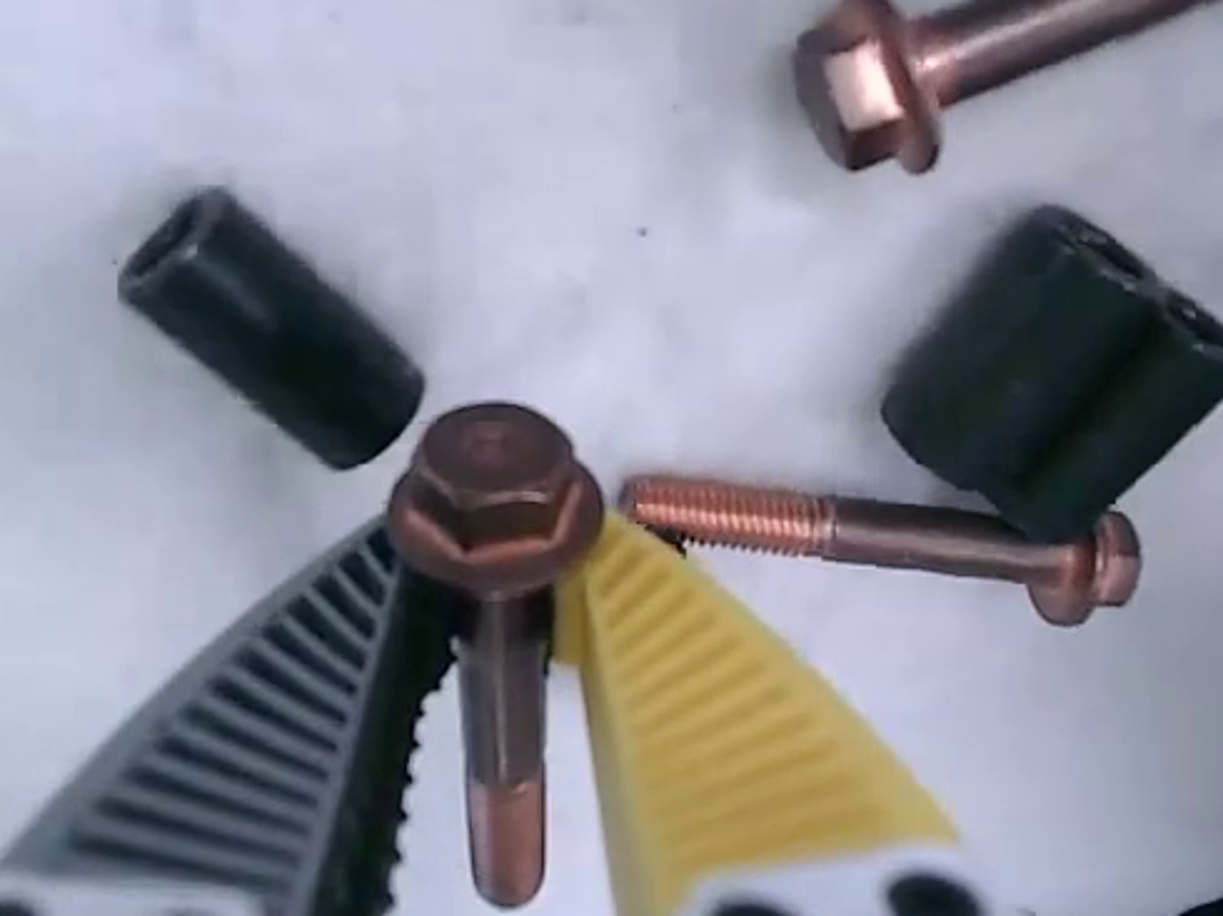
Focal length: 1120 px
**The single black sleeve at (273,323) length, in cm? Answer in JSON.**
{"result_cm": 3.6}

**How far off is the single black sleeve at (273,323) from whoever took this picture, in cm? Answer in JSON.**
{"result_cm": 12.5}

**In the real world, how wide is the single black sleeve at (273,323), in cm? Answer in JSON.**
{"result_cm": 1.6}

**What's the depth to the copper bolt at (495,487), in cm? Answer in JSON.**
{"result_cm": 10.7}

